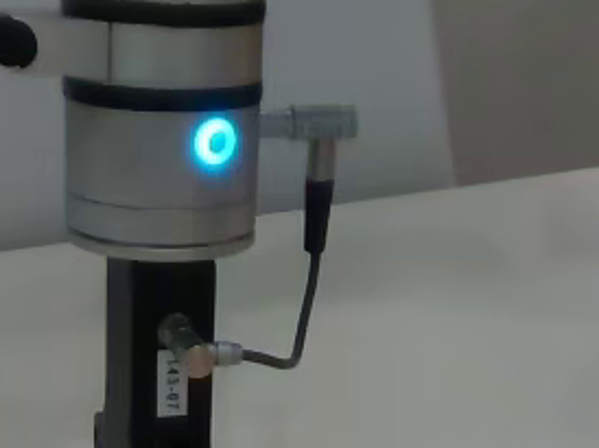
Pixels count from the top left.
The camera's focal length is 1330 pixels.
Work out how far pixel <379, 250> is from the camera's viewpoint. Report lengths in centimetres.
Roughly 70.8 cm.
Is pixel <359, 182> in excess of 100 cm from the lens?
Nope.
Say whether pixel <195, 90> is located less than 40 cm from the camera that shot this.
Yep.
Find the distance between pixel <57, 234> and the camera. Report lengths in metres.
Roughly 0.801 m.
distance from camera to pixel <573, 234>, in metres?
Roughly 0.681 m.
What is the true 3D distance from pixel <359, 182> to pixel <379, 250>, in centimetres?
Roughly 8.0 cm.
